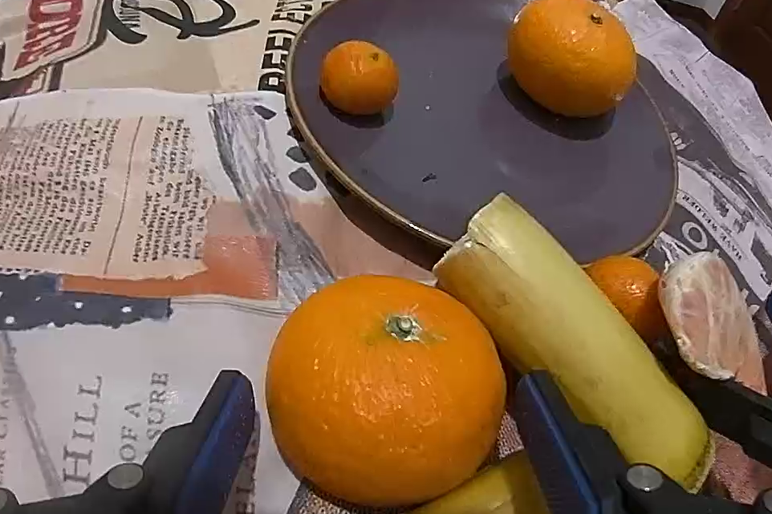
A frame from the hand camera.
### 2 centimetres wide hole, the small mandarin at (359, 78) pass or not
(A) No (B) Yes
(A)

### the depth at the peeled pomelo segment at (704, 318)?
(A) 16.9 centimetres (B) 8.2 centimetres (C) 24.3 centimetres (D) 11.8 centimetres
(D)

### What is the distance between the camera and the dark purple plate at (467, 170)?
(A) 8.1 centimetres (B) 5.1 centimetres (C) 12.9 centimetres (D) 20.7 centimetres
(D)

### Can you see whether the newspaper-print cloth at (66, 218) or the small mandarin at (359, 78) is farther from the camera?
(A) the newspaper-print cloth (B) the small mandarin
(B)

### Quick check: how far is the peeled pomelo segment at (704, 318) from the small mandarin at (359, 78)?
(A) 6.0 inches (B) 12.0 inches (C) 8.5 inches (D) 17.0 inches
(A)

